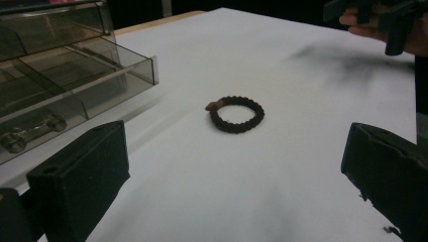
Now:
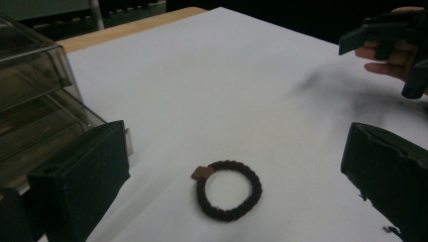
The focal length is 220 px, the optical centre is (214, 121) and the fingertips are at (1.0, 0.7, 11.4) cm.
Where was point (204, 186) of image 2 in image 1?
[216, 110]
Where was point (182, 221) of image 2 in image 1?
[199, 133]
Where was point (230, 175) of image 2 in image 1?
[238, 108]
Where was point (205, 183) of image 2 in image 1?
[217, 110]
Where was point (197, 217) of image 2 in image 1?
[211, 131]
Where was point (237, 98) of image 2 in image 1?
[241, 63]
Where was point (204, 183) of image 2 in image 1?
[216, 110]
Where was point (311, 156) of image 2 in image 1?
[307, 97]
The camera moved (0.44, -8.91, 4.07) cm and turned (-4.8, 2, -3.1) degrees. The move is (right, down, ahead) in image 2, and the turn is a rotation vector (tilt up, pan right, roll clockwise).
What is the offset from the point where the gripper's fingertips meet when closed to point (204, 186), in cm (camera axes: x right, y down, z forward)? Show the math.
Same point in image 1: (216, 110)
Lens distortion: small
With the camera's turn undone = (216, 110) rotated by (4.8, -2, 3.1) degrees = (209, 91)
Parallax in y = 91 - 186 = -95 px
Pixels from centre = 91 - 121 = -30 px
Depth = (focal length * move down - pixels from centre * move ahead) / parallax = (220 * (-8.91) - (-30) * 4.07) / (-95) = (-1960.2 - (-122.1)) / (-95) = -1838.1 / (-95) = 19.3 cm
Right of the camera = (x - centre x) * depth / focal length = (204 - 214) * 19.3 / 220 = -0.9 cm
Down from the camera = (y - centre y) * depth / focal length = (186 - 121) * 19.3 / 220 = 5.7 cm
From the fingertips = (right, down, depth) - fingertips = (-0.9, 5.7, 19.3) - (1.0, 0.7, 11.4) = (-1.9, 5.0, 7.9) cm
Would closing now pinch that exact spot? no
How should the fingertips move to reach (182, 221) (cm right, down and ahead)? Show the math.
Same point in image 1: (199, 133)
Lens distortion: small
With the camera's turn undone = (199, 133) rotated by (4.8, -2, 3.1) degrees = (191, 114)
Parallax in y = 114 - 221 = -107 px
Pixels from centre = 114 - 121 = -7 px
Depth = (focal length * move down - pixels from centre * move ahead) / parallax = (220 * (-8.91) - (-7) * 4.07) / (-107) = (-1960.2 - (-28.49)) / (-107) = -1931.71 / (-107) = 18.1 cm
Right of the camera = (x - centre x) * depth / focal length = (182 - 214) * 18.1 / 220 = -2.6 cm
Down from the camera = (y - centre y) * depth / focal length = (221 - 121) * 18.1 / 220 = 8.2 cm
From the fingertips = (right, down, depth) - fingertips = (-2.6, 8.2, 18.1) - (1.0, 0.7, 11.4) = (-3.6, 7.5, 6.7) cm
Would closing now pinch that exact spot? no
